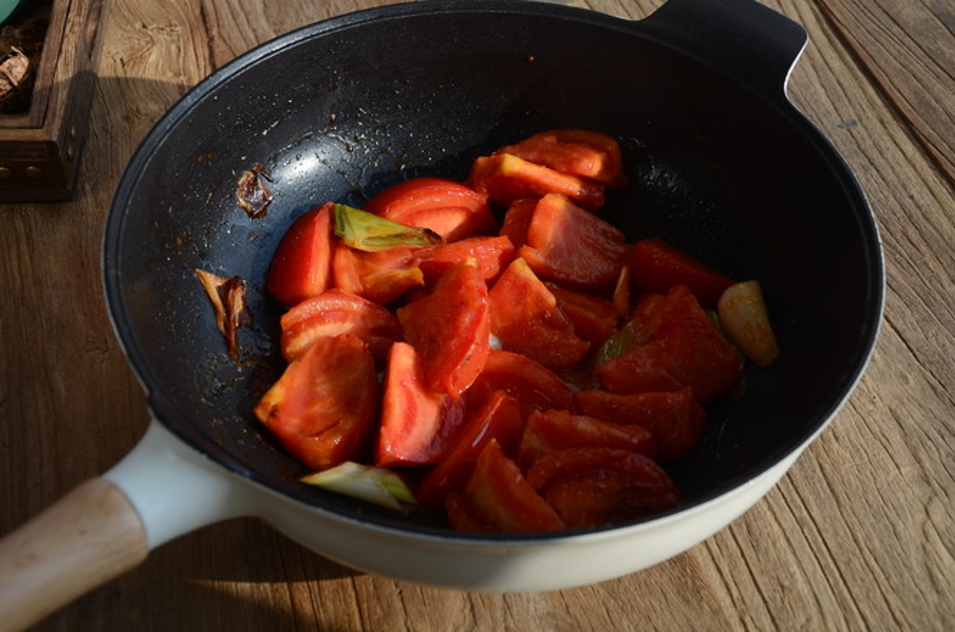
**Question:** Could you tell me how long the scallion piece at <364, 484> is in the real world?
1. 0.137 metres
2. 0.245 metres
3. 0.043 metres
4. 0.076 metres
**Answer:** 3

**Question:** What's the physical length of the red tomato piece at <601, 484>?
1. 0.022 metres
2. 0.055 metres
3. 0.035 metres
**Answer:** 2

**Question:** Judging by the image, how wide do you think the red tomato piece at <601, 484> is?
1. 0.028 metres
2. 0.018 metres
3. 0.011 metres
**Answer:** 1

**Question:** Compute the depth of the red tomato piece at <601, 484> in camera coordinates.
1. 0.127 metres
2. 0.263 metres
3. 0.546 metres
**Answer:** 3

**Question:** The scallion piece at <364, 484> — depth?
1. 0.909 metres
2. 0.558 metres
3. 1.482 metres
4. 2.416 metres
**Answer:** 2

